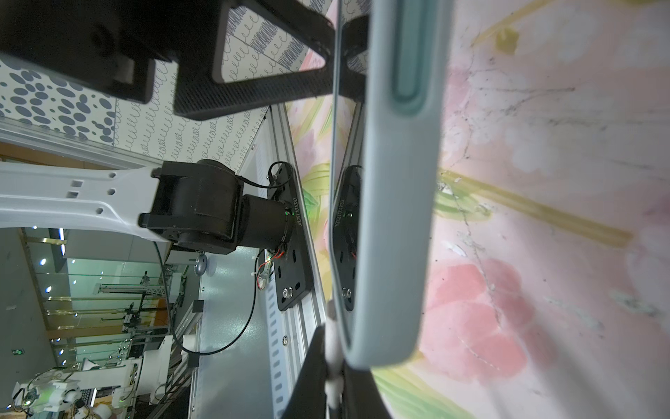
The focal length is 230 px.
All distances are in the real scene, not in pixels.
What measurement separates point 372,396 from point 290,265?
0.242 m

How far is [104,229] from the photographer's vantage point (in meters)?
0.236

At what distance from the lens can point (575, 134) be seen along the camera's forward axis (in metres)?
0.113

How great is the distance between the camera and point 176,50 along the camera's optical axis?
95 mm

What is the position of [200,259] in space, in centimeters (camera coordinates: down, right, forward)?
(15.2, -39.2, 70.2)

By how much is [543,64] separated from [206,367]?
2.204 feet

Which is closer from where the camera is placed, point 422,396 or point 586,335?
point 586,335

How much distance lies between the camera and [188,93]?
94mm

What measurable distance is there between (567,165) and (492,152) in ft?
0.114

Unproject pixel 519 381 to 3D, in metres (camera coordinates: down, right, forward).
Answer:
(0.078, 0.090, 0.112)

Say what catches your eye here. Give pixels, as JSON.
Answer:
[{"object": "white cable", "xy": [331, 358]}]

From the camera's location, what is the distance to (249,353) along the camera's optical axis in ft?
1.159

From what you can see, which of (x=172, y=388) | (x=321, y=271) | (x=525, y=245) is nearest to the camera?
(x=525, y=245)

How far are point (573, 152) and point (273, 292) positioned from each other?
12.87 inches

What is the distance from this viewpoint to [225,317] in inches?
18.65

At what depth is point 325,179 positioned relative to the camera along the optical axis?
28.8 cm

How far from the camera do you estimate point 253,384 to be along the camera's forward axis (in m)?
0.324

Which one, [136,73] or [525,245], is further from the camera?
[525,245]
